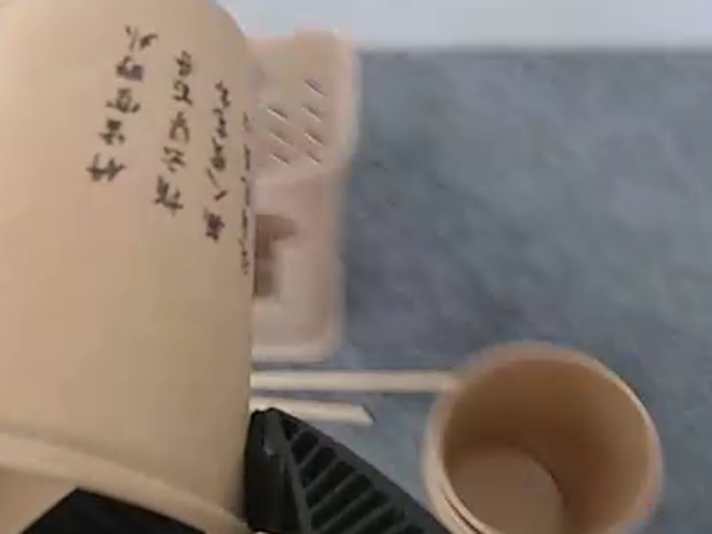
For my depth test, please say which of the surface at (161, 306) and the surface at (637, 324) is the farther object. Reply in plain English.
=> The surface at (637, 324) sits farther back.
How far back from the lens is the surface at (684, 243)? Roughly is fine. Reply in plain English.
=> Its depth is about 46 centimetres.
Less than 24 centimetres between the lens and the surface at (611, 184)? (yes/no)
=> No
Which of the surface at (268, 472) and the surface at (643, 174) is at the greater distance from the camera? Reply in plain English.
=> That's the surface at (643, 174).
Checking: how far is the surface at (115, 527) from my camera right now? Roughly is fine. Reply in plain English.
=> Close to 10 centimetres.
